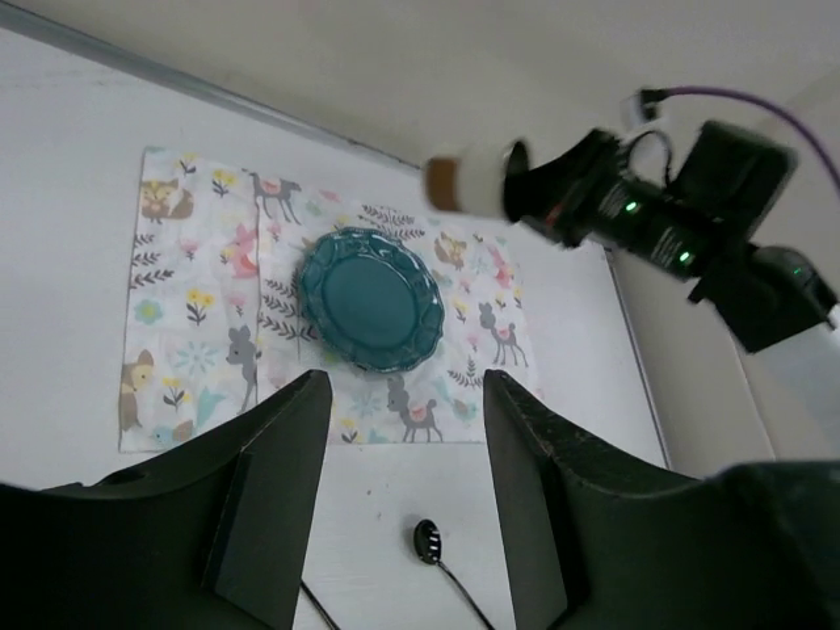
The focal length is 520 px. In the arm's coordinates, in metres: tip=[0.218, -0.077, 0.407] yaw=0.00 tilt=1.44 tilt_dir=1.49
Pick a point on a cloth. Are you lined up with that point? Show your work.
Cloth: pixel (219, 335)
Spot straight below the gripper: (177, 538)
Error right in the image ~ -0.002 m
Error up in the image ~ 0.201 m
Image right, in the arm's axes = (cos(yaw), sin(yaw)) = (cos(0.00), sin(0.00)) = (1.000, 0.000)
Image up, in the arm's axes = (-sin(yaw), cos(yaw)) = (0.000, 1.000)
Move = error right * image right + error up * image up = -0.002 * (1.000, 0.000) + 0.201 * (0.000, 1.000) = (-0.002, 0.201) m
Goal = tip + move = (0.218, -0.077) + (-0.002, 0.201) = (0.216, 0.124) m
Distance to move = sqrt((-0.002)**2 + 0.201**2) = 0.201 m
Lined up (within 0.02 m)? 0.201 >= 0.02, so no
